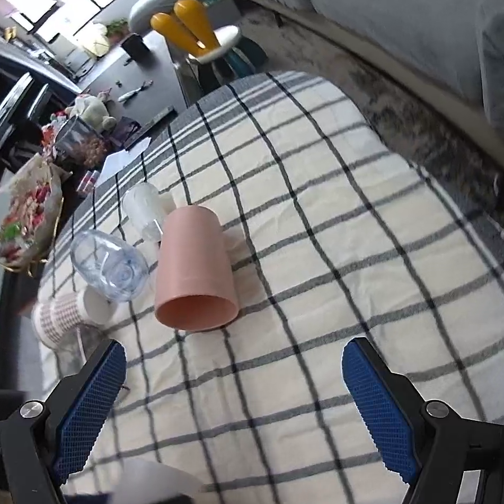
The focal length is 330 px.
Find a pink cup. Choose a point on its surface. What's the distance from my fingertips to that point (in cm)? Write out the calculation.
Where the fingertips would meet: pixel (236, 345), depth: about 12.9 cm
Pink cup: pixel (195, 287), depth: about 25.4 cm
Ahead = object depth - fingertip depth = 25.4 - 12.9 = 12.5 cm
Right of the fingertips: about -3.1 cm
Down from the fingertips: about -1.2 cm
Distance = sqrt(ahead^2 + right^2 + down^2) = sqrt(12.5^2 + (-3.1)^2 + (-1.2)^2) = 12.9 cm
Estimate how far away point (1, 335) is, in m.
1.401
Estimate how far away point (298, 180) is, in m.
0.326
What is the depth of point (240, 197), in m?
0.359
